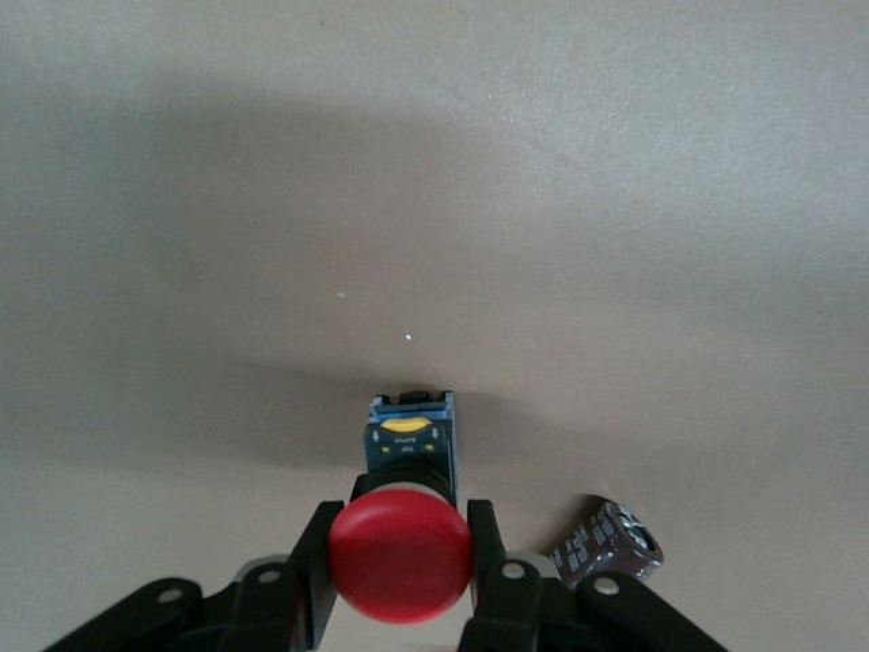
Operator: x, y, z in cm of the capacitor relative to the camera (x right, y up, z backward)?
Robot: (6.7, -8.2, -20.3)
